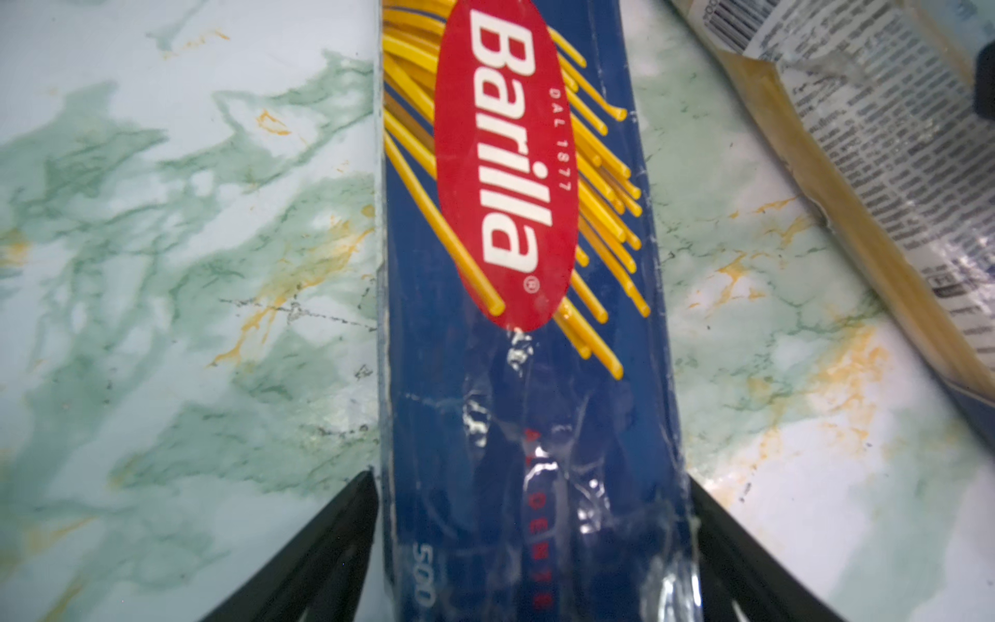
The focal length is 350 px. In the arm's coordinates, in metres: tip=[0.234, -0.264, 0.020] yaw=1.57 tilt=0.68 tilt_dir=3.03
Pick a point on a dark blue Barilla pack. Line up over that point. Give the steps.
Dark blue Barilla pack: at (517, 323)
Where the gripper would land: (512, 490)
Gap right in the picture ~ -0.001 m
Gap up in the picture ~ 0.040 m
Picture right, in the arm's axes = (cos(yaw), sin(yaw)) = (cos(1.57), sin(1.57)) = (0.001, 1.000)
Picture up, in the arm's axes = (-sin(yaw), cos(yaw)) = (-1.000, 0.001)
Move = gap right * picture right + gap up * picture up = -0.001 * (0.001, 1.000) + 0.040 * (-1.000, 0.001) = (-0.040, -0.001) m
Target = tip + move = (0.234, -0.264) + (-0.040, -0.001) = (0.194, -0.265) m
Length of the move = sqrt((-0.040)**2 + (-0.001)**2) = 0.040 m
Lined up before the move (within 0.02 m)? 0.040 >= 0.02, so no
